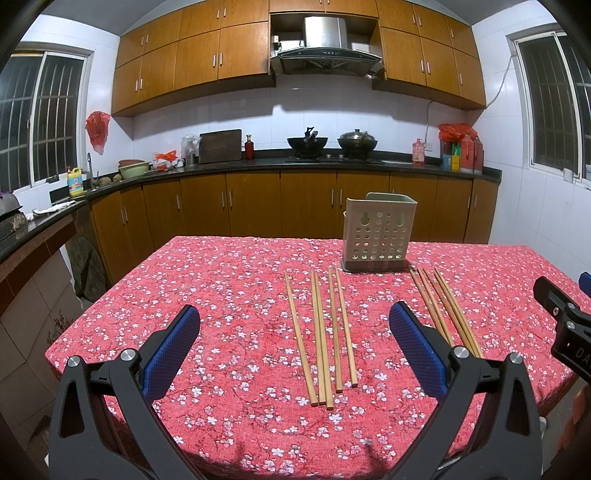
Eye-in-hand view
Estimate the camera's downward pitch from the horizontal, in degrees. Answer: 23 degrees.
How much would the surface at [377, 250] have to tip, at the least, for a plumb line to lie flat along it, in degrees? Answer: 2 degrees.
